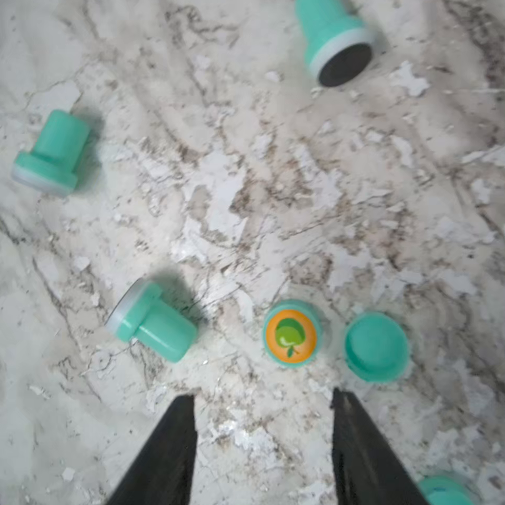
What advance is still needed to bring the fingertips level with the round teal cap located at x=375, y=337?
Answer: 5.1 centimeters
What advance is still needed to bring the fingertips level with the small teal plastic cylinder located at x=165, y=330?
Answer: 5.2 centimeters
Sighting down the gripper, is the round teal cap located at x=375, y=337 within 4 centimeters of that line?
Answer: no
Looking at the image, does the small teal plastic cylinder located at x=165, y=330 sit to the right of the end effector?
Answer: no
